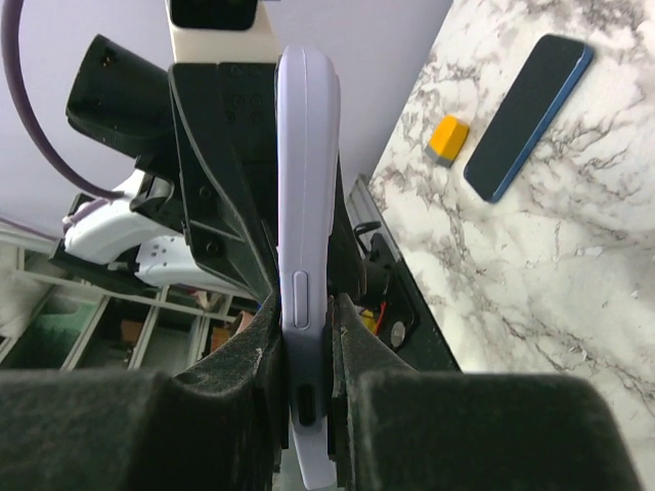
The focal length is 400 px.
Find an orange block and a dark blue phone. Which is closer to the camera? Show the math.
Orange block: pixel (447, 138), depth ≈ 45.0 cm
Dark blue phone: pixel (527, 113), depth ≈ 35.2 cm
Compare the depths: 35.2 < 45.0
Closer to the camera: dark blue phone
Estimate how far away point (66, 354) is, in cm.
214.9
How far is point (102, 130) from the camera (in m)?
0.253
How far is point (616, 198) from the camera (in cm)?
26.2
